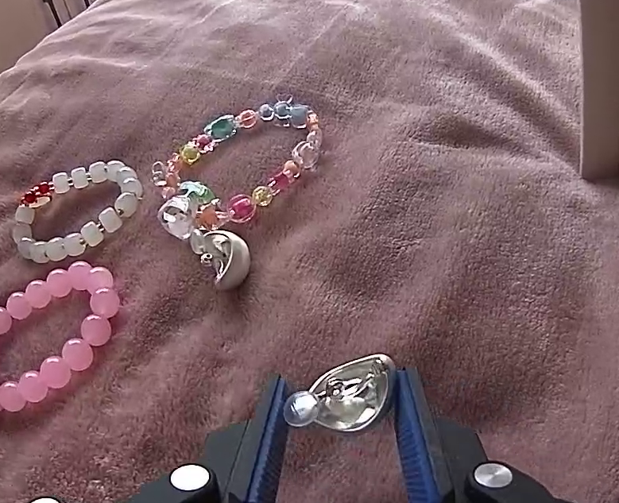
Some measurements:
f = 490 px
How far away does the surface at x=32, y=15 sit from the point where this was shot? I'd estimate 77 cm.
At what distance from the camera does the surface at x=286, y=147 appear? The camera is 22 cm from the surface at x=286, y=147.
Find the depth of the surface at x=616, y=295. Somewhere near 14 cm.
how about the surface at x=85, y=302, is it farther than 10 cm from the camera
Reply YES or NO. YES.
